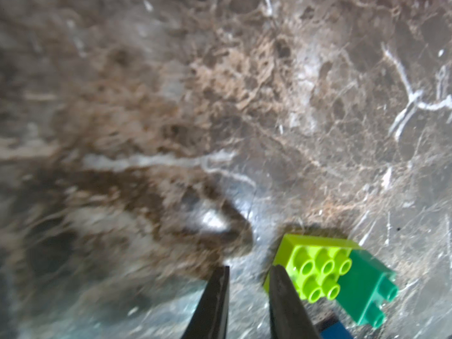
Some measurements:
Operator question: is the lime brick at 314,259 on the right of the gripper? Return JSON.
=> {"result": true}
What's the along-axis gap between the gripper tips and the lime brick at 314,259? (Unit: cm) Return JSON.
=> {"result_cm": 1.5}
